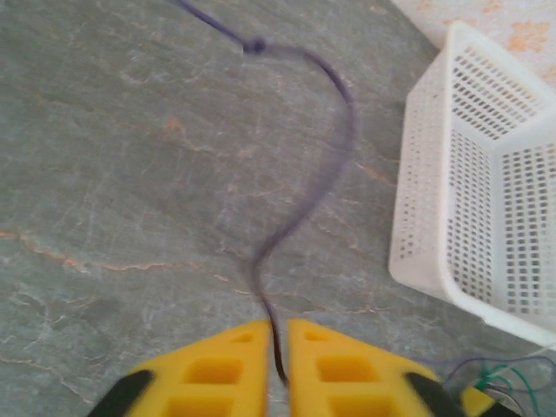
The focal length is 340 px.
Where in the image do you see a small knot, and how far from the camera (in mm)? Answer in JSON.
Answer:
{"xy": [254, 45], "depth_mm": 392}

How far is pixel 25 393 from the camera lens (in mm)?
227

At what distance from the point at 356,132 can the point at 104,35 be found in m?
0.292

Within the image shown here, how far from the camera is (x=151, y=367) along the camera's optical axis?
2.61 inches

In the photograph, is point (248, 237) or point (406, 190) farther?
point (406, 190)

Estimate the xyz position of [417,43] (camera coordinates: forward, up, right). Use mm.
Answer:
(543, 267, 230)

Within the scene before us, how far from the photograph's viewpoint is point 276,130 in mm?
374

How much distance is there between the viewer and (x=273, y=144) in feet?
1.206

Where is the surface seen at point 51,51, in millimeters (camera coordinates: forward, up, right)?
(292, 136, -191)

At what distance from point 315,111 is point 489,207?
1.004 feet

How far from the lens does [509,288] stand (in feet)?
1.502

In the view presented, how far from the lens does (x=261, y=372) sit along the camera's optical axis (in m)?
0.065

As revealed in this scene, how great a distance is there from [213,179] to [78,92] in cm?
13.7

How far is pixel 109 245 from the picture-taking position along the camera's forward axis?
27.2 centimetres

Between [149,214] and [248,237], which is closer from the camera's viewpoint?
[149,214]

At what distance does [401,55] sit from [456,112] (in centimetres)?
11.9

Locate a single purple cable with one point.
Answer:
(346, 139)

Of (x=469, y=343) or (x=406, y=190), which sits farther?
(x=469, y=343)

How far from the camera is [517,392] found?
432mm
